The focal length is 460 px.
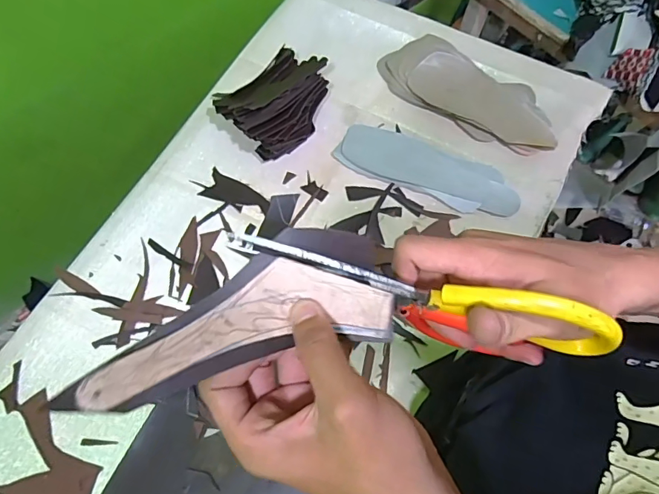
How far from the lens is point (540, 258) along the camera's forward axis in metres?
0.260

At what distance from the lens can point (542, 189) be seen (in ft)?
2.417

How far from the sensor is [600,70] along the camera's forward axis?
0.961 m

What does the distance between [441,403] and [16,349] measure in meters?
0.566

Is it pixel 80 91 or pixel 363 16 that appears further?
pixel 80 91

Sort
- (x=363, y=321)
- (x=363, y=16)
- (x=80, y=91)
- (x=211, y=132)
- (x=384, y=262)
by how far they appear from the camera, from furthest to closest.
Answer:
(x=80, y=91) → (x=363, y=16) → (x=211, y=132) → (x=384, y=262) → (x=363, y=321)

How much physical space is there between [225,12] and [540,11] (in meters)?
0.718

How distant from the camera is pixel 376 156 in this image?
0.754 metres

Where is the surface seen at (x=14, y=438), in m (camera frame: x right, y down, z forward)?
(-0.401, 0.243, 0.589)

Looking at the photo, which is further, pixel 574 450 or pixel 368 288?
pixel 574 450

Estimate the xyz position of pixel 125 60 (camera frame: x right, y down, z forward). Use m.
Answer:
(-0.470, -0.431, 1.066)

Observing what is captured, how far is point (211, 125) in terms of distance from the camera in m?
0.777

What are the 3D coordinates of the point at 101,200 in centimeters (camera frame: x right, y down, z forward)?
(-58.8, -12.1, 119.6)

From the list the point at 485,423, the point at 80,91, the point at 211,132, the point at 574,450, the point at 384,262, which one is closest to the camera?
the point at 574,450

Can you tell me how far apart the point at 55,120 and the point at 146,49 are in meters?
0.261

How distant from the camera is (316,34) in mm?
855

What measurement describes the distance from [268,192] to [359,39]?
358 mm

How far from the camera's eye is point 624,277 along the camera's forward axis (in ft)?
0.882

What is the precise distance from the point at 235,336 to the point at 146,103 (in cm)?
108.5

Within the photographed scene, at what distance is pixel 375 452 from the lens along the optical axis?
20.5 cm

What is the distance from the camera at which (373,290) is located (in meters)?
0.246

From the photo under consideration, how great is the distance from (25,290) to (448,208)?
3.910 feet

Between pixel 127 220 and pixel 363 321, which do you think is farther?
pixel 127 220
